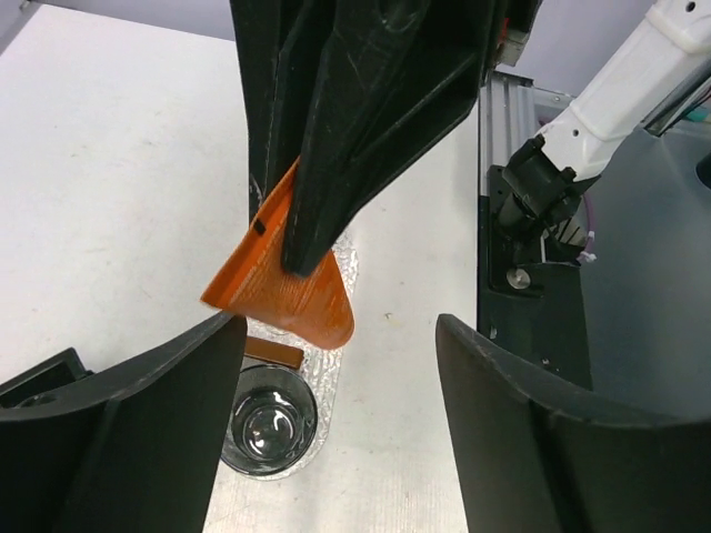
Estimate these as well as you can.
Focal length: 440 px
Depth of point (566, 419) from the viewer?

Approx. 6.2 cm

Between point (304, 250) and point (701, 172), what's closest to the camera?

Point (304, 250)

How much more distant from the viewpoint is point (48, 167) than point (419, 102)?

Approx. 42.3 cm

Please estimate how far point (304, 250) lies from point (419, 102).

Approx. 5.1 cm

